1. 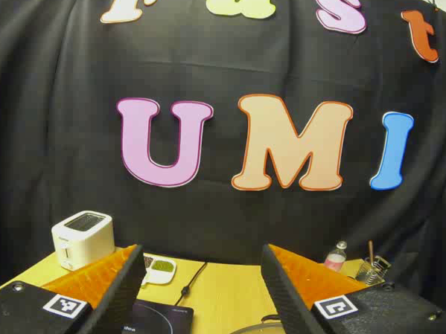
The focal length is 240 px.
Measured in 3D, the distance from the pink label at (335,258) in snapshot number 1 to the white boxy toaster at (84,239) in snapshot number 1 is 27.2 inches.
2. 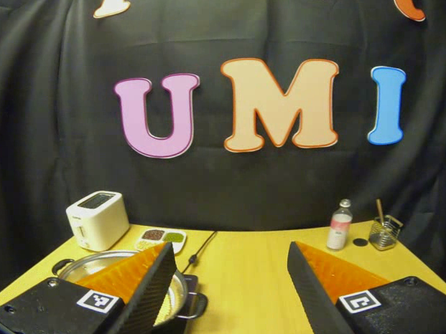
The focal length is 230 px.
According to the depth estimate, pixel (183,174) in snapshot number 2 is 28.5 inches from the camera.
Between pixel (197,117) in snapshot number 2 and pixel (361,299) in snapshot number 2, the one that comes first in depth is pixel (361,299) in snapshot number 2.
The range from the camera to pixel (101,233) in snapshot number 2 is 23.7 inches.
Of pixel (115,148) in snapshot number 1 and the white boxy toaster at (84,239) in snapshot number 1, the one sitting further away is pixel (115,148) in snapshot number 1.
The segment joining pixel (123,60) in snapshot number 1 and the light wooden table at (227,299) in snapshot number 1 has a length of 33.7 inches.
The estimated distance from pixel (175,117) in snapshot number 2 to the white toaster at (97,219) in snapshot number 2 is 16.8 inches.
